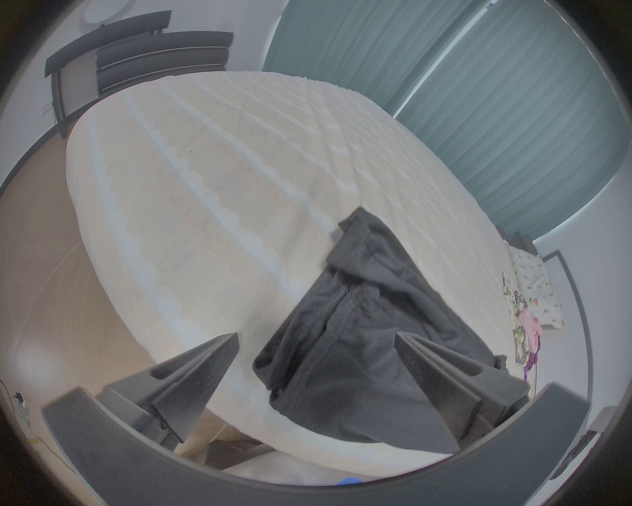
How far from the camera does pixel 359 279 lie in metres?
0.15

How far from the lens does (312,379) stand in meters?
0.10

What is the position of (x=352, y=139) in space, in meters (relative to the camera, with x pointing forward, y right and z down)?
(0.329, 0.081, -0.250)

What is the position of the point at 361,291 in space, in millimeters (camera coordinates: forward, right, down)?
(146, 41, 34)

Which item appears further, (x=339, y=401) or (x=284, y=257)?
(x=284, y=257)

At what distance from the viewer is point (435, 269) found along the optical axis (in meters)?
0.24

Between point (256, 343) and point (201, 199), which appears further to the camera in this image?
point (201, 199)

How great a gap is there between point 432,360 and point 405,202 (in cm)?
29.5

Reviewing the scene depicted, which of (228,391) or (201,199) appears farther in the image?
(201,199)

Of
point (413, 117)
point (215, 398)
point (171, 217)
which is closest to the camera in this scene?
point (215, 398)

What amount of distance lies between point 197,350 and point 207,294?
0.05 meters

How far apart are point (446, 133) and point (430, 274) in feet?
5.01

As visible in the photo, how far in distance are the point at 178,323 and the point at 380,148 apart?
506 mm

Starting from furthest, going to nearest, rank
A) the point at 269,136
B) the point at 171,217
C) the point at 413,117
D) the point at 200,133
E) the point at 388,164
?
1. the point at 413,117
2. the point at 388,164
3. the point at 269,136
4. the point at 200,133
5. the point at 171,217

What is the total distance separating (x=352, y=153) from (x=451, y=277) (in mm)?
289

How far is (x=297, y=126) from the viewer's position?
264mm

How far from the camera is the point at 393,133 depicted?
578mm

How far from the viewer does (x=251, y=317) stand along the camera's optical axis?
0.362ft

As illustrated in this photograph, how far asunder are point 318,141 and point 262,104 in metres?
0.16

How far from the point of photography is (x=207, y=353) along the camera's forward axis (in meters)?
0.06

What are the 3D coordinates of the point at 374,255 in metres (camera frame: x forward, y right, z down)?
(0.168, 0.060, 0.002)

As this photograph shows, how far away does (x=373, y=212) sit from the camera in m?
0.23

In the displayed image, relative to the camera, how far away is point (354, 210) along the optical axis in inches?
8.26
